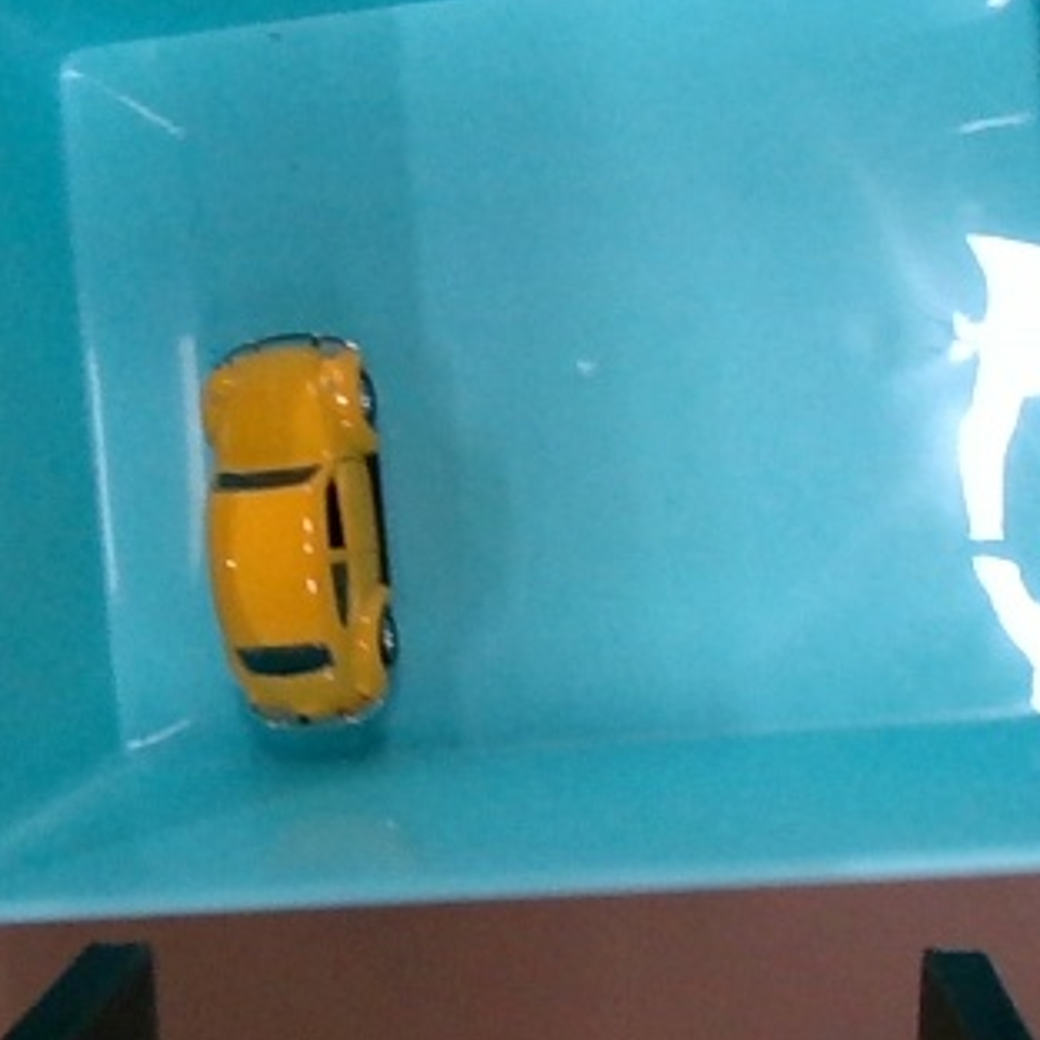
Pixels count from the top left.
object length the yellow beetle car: 10.6 cm
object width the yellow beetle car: 4.7 cm
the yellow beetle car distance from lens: 35.2 cm
